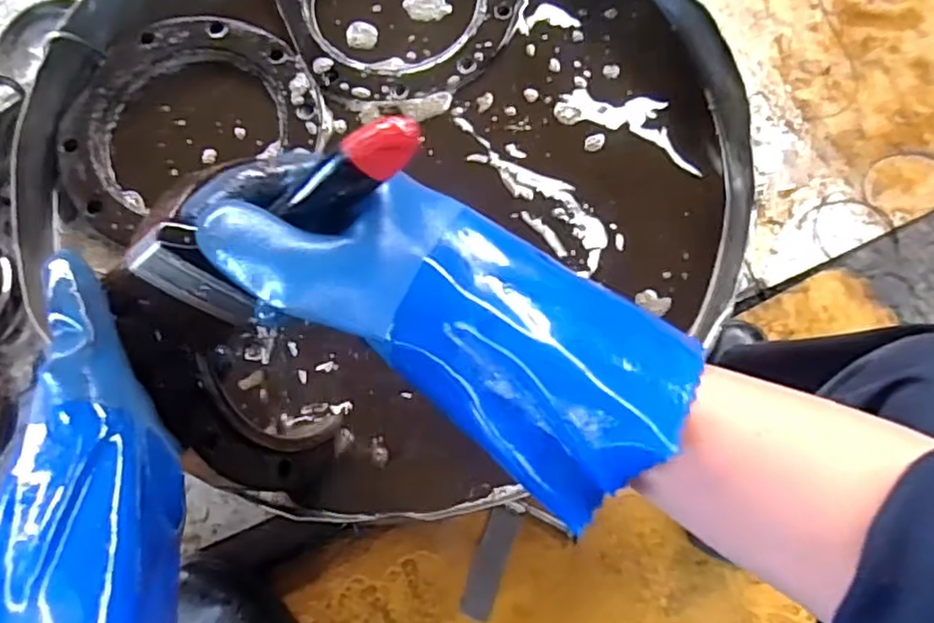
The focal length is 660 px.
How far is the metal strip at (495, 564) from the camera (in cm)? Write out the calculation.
Endpoints: (508, 507), (470, 618)
Real span ≈ 13.7 cm
Span in the image = sqrt((508 - 470)^2 + (618 - 507)^2) = 117 px
Depth = focal length * real span / span in the image = 660 * 13.7 / 117 = 77.3 cm
